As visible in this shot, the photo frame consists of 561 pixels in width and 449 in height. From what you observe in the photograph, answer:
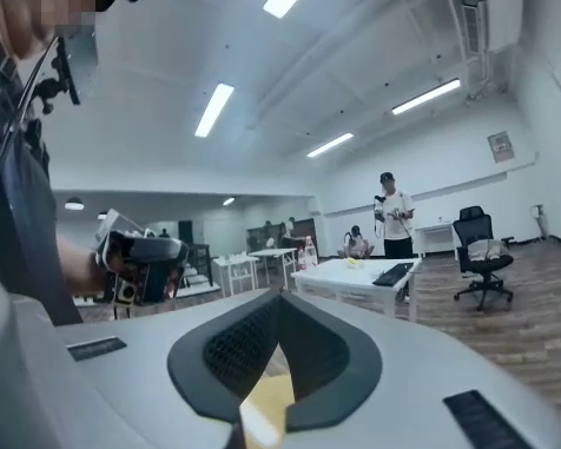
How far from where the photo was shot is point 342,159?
21.004 ft

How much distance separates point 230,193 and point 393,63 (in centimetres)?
539.4

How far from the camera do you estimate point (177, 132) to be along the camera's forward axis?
4268 mm

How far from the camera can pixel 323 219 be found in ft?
24.627

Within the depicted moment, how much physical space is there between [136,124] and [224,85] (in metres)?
3.543

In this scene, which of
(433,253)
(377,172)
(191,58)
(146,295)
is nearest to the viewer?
(146,295)

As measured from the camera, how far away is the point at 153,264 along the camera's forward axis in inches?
10.21

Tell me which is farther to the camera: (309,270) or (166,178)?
(166,178)

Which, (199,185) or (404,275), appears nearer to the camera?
(404,275)

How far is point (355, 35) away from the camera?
70.06 inches

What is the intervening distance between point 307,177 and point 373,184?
266.8cm

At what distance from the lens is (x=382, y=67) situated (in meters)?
2.575

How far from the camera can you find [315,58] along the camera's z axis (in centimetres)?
241.7

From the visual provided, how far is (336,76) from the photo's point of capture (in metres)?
2.909

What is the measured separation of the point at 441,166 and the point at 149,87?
775.9 centimetres

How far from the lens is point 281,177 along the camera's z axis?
252.23 inches

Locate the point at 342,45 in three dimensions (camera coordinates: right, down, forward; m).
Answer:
(1.062, -2.921, 1.988)

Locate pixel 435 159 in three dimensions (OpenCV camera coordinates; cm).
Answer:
(440.1, -166.2, 388.6)

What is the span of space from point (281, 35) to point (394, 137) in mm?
4557

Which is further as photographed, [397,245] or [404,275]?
[397,245]

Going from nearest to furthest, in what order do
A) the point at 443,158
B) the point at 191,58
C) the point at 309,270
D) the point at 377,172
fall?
the point at 309,270
the point at 191,58
the point at 443,158
the point at 377,172

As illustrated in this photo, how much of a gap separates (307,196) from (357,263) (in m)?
5.641

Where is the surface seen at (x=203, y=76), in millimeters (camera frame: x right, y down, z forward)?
(-1653, -3065, 2789)
